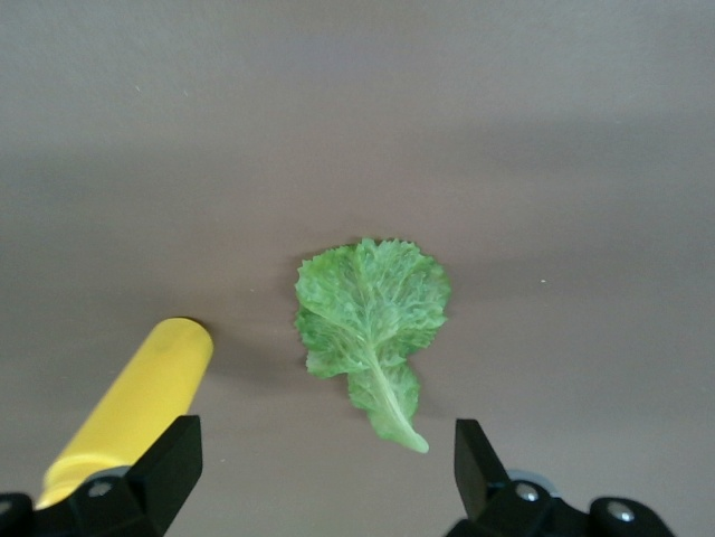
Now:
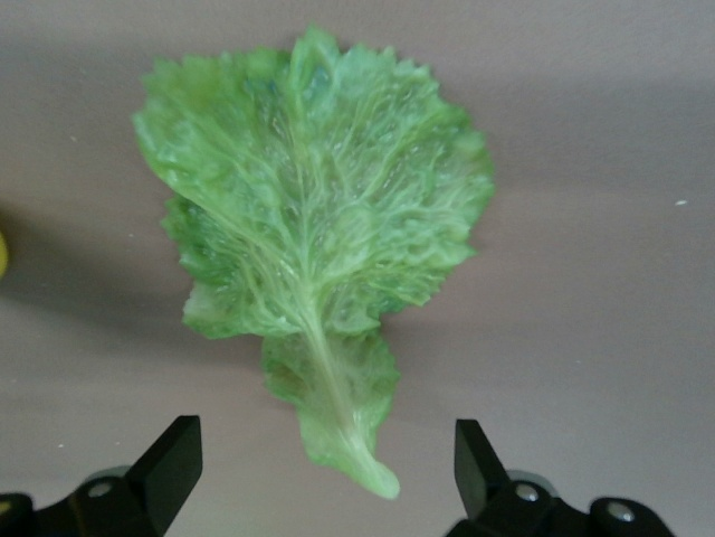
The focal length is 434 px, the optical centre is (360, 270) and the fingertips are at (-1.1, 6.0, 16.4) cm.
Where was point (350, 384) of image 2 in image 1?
[395, 393]
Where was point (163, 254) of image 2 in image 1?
[292, 338]
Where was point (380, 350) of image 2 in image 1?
[408, 374]
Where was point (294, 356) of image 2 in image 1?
[366, 381]
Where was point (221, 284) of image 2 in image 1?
[322, 350]
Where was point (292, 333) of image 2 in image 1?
[364, 370]
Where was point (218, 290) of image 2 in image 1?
[321, 353]
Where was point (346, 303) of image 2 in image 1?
[388, 351]
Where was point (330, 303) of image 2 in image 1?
[380, 352]
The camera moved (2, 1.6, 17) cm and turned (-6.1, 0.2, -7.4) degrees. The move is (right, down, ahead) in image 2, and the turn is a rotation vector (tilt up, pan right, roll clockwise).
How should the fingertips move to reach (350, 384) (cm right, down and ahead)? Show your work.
In image 1: (395, 393)
Lens distortion: small
With the camera's turn undone = (395, 393) rotated by (6.1, -0.2, 7.4) degrees = (380, 348)
Shift in y = 348 - 384 = -36 px
Pixels from centre = 348 - 270 = 78 px
Depth = (focal length * move down - pixels from centre * move ahead) / shift = (434 * 1.6 - 78 * 17) / (-36) = (694.4 - 1326) / (-36) = -631.6 / (-36) = 17.5 cm
Right of the camera = (x - centre x) * depth / focal length = (350 - 360) * 17.5 / 434 = -0.4 cm
Down from the camera = (y - centre y) * depth / focal length = (384 - 270) * 17.5 / 434 = 4.6 cm
Offset = (right, down, depth) - fingertips = (-0.4, 4.6, 17.5) - (-1.1, 6.0, 16.4) = (0.7, -1.4, 1.1) cm
Is that point where the fingertips would close? maybe
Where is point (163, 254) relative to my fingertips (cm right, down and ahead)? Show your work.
In image 1: (292, 338)
Lens distortion: small
With the camera's turn undone = (292, 338) rotated by (6.1, -0.2, 7.4) degrees = (286, 282)
Shift in x = 286 - 163 = 123 px
Pixels from centre = 286 - 360 = -74 px
Depth = (focal length * move right - pixels from centre * move ahead) / shift = (434 * 2 - (-74) * 17) / 123 = (868 - (-1258)) / 123 = 2126 / 123 = 17.3 cm
Right of the camera = (x - centre x) * depth / focal length = (163 - 360) * 17.3 / 434 = -7.9 cm
Down from the camera = (y - centre y) * depth / focal length = (254 - 270) * 17.3 / 434 = -0.6 cm
Offset = (right, down, depth) - fingertips = (-7.9, -0.6, 17.3) - (-1.1, 6.0, 16.4) = (-6.8, -6.6, 0.9) cm
Is that point where the fingertips would close? no
